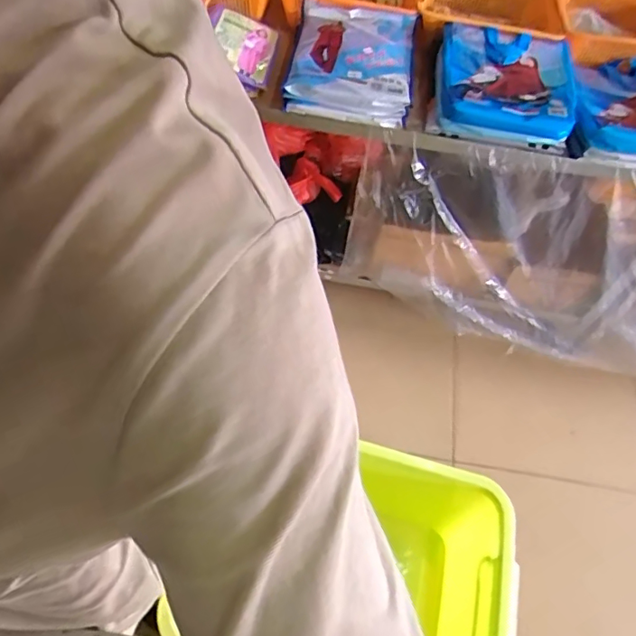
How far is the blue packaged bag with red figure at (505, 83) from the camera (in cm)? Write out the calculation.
Edge pixels: (435, 85), (576, 85)
Real span: about 31.9 cm
Span in the image = 576 - 435 = 141 px
Focal length: about 530 px
Distance from the camera = focal length * real span / span in the image = 530 * 31.9 / 141 = 119.9 cm
